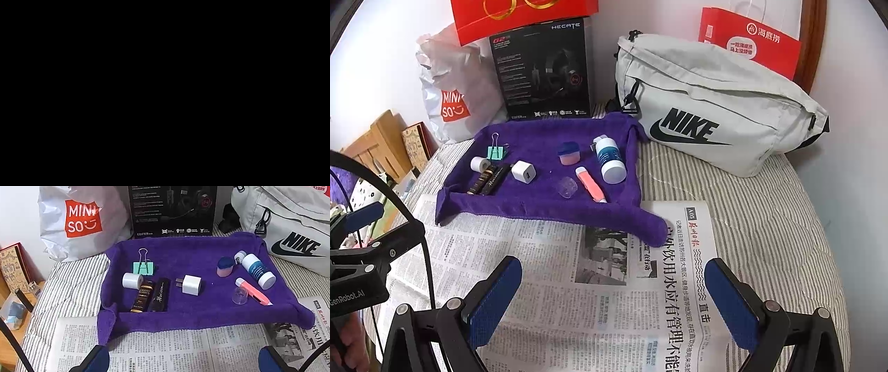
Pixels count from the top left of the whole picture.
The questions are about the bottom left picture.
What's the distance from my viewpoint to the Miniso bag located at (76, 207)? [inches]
~12 in
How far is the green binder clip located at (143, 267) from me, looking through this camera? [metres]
~0.36 m
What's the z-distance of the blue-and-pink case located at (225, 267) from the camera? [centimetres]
~34 cm
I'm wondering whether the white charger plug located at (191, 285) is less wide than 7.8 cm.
Yep
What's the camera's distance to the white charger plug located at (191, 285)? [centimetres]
~31 cm
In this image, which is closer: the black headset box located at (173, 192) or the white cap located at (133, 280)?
The white cap
